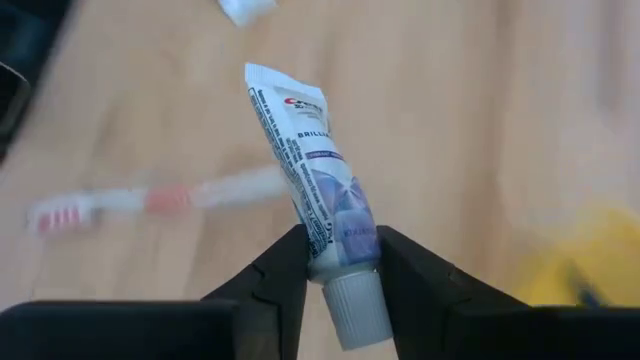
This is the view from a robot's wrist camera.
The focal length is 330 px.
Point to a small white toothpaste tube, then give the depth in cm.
(318, 215), 10 centimeters
